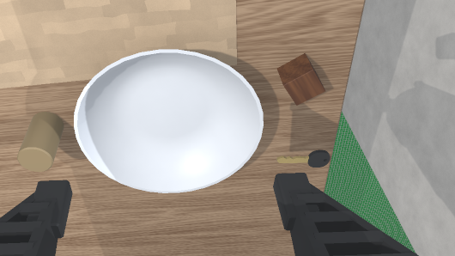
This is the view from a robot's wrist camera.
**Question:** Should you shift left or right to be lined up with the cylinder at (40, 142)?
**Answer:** Left!

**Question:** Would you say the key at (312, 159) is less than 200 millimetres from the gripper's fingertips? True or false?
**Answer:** false

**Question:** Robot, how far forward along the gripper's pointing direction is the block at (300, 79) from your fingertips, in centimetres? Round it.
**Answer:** I'd say 19 centimetres.

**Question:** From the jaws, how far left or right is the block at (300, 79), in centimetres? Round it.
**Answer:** About 11 centimetres right.

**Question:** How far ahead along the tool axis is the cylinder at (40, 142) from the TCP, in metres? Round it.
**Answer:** About 0.18 metres along the axis.

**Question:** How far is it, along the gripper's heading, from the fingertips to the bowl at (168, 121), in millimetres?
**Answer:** Estimated 211 millimetres.

